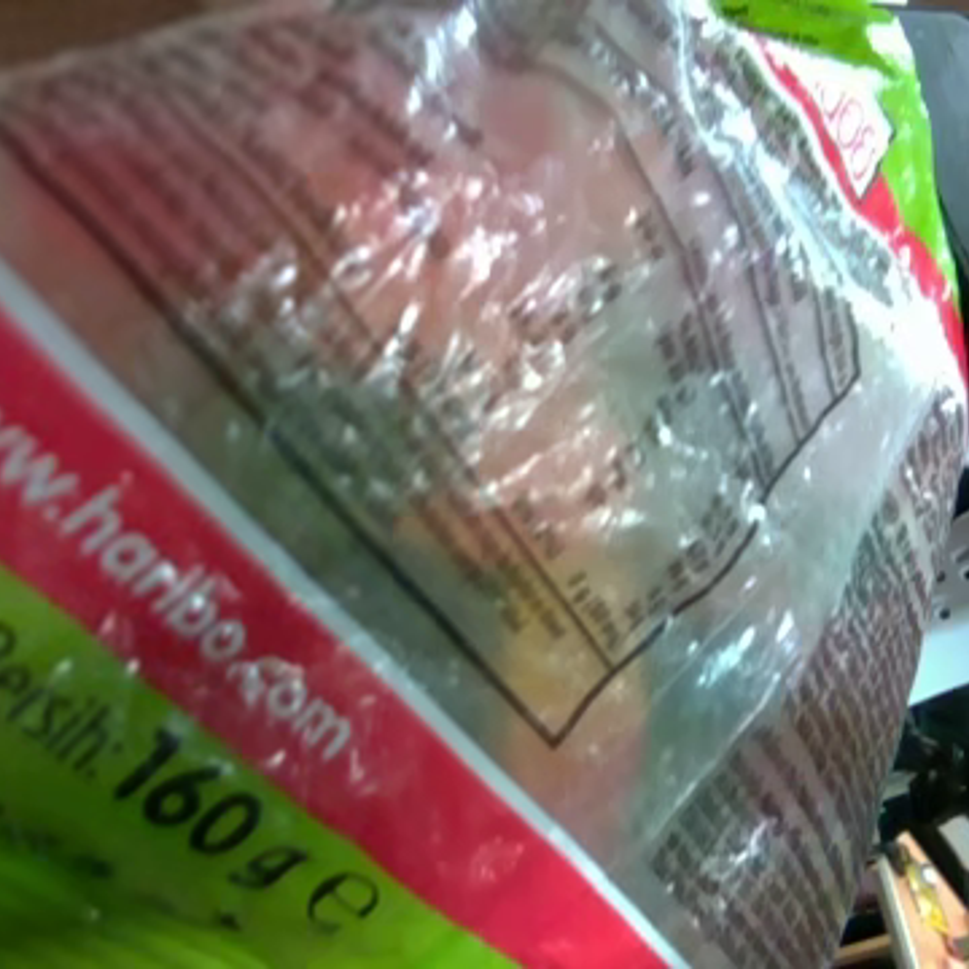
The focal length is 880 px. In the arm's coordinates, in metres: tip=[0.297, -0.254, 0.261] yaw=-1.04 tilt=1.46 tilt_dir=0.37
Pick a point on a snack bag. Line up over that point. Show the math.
Snack bag: at (335, 380)
Going straight down, the gripper lands at: (558, 796)
Error right in the picture ≈ -0.053 m
Error up in the picture ≈ -0.005 m (as if seen from straight overhead; perspective puts the point's pixel above the landing spot)
Picture right, in the arm's axes = (cos(yaw), sin(yaw)) = (cos(-1.04), sin(-1.04)) = (0.506, -0.862)
Picture up, in the arm's axes = (-sin(yaw), cos(yaw)) = (0.862, 0.506)
Move = error right × picture right + error up × picture up = -0.053 × (0.506, -0.862) + (-0.005) × (0.862, 0.506) = (-0.031, 0.043) m
Target = tip + move = (0.297, -0.254) + (-0.031, 0.043) = (0.266, -0.211) m
Length of the move = √((-0.031)² + 0.043²) = 0.053 m
Already lined up (within 0.02 m)? 0.053 ≥ 0.02, so no
